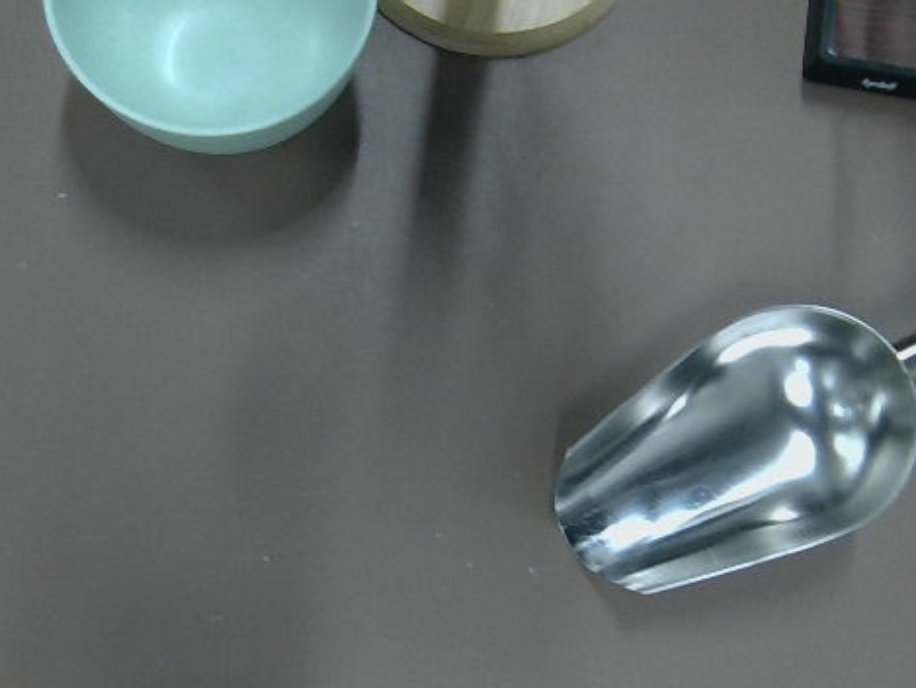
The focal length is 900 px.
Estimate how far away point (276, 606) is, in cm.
38.6
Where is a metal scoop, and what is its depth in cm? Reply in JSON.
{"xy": [762, 448], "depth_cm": 35.3}
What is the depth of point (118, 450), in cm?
39.2
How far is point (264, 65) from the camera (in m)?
0.417
